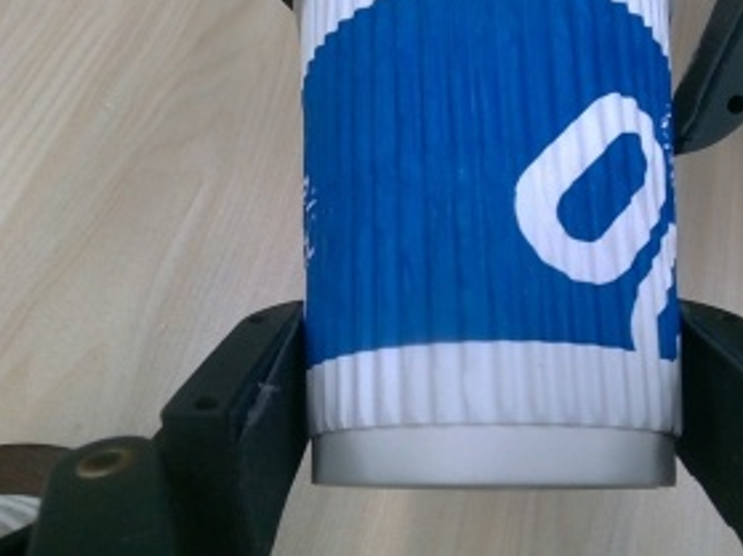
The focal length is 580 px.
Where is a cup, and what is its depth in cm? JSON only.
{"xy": [491, 296], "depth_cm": 6.7}
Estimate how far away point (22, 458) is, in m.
0.166
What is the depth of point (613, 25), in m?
0.074
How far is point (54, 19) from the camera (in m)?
0.244
